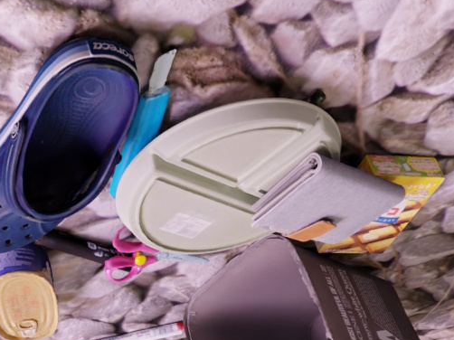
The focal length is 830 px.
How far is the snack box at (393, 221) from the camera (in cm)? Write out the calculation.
Edge pixels: (318, 251), (436, 160)
Real span across the line of sight ≈ 16.3 cm
Apparent span = √((436 − 318)² + (251 − 160)²) = 149 px
Distance from the camera = focal length × real span / apparent span = 830 × 16.3 / 149 = 90.8 cm
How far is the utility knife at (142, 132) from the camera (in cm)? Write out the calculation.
Edge pixels: (165, 53), (114, 197)
Real span across the line of sight ≈ 13.8 cm
Apparent span = √((165 − 114)² + (197 − 53)²) = 153 px
Distance from the camera = focal length × real span / apparent span = 830 × 13.8 / 153 = 74.9 cm
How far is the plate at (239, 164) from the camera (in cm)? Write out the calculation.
Edge pixels: (125, 228), (336, 123)
Real span across the line of sight ≈ 22.9 cm
Apparent span = √((336 − 125)² + (228 − 123)²) = 236 px
Distance from the camera = focal length × real span / apparent span = 830 × 22.9 / 236 = 80.5 cm
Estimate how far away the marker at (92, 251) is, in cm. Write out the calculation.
Edge pixels: (43, 236), (135, 263)
Real span across the line of sight ≈ 10.3 cm
Apparent span = √((135 − 43)² + (263 − 236)²) = 96 px
Distance from the camera = focal length × real span / apparent span = 830 × 10.3 / 96 = 89.1 cm
